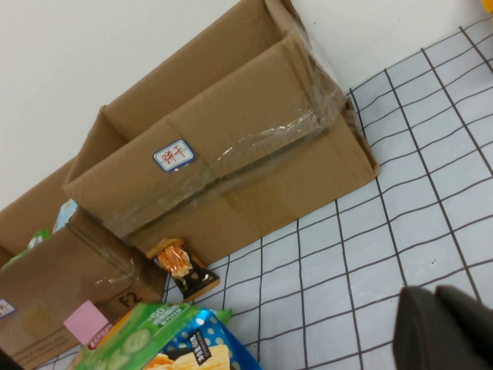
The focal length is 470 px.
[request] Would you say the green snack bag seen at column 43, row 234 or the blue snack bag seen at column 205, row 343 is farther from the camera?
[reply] The green snack bag is the farther one.
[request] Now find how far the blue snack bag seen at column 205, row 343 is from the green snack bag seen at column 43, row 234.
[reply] My estimate is 31.2 cm.
